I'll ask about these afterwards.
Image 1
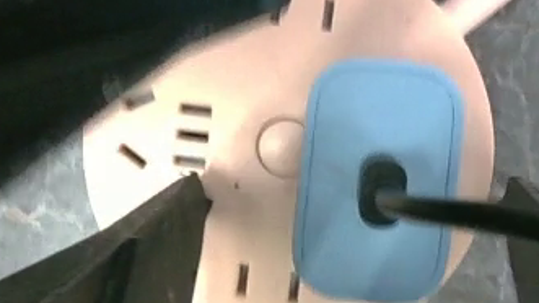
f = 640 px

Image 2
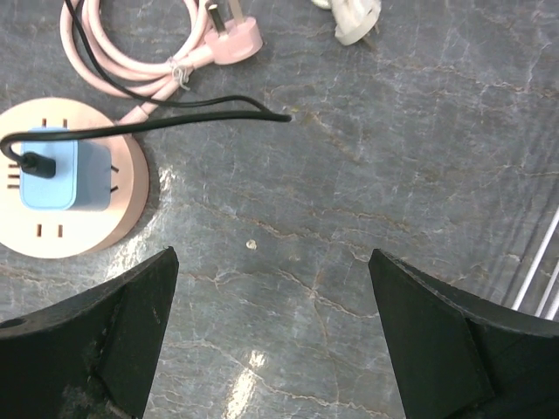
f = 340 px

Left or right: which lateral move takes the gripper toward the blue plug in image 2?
left
